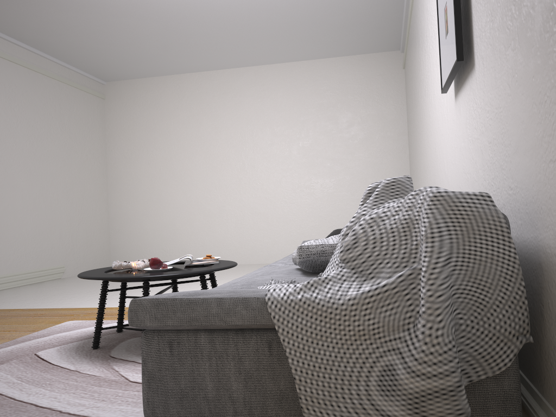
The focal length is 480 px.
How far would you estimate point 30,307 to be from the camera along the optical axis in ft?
14.9

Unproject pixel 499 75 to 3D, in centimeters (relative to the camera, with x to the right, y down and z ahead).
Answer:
(68, -45, 162)

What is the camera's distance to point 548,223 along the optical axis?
121 centimetres

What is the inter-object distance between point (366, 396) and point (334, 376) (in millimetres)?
95

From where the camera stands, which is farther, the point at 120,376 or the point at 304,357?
the point at 120,376

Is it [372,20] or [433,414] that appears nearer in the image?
[433,414]

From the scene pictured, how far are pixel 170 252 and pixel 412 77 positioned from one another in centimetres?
478

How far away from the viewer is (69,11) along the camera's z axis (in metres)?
5.54

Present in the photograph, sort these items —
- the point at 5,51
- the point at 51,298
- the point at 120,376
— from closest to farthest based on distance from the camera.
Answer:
1. the point at 120,376
2. the point at 51,298
3. the point at 5,51

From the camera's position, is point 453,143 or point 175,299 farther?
point 453,143

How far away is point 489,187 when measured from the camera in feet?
6.13

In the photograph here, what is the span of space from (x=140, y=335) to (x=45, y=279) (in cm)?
438

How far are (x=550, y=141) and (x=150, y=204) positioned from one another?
7627 millimetres

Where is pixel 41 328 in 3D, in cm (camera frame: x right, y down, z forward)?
(-185, 86, 347)

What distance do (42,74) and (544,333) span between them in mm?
7305

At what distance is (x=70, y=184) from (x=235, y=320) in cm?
683

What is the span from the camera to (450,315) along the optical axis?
1.19 m

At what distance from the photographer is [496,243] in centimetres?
124

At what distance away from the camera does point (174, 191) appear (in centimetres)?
806

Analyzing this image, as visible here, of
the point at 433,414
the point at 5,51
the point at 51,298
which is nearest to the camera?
the point at 433,414

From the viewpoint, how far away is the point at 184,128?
8.04 metres

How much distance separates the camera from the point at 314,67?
25.1 ft

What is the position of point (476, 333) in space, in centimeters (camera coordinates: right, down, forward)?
(47, 32, 125)
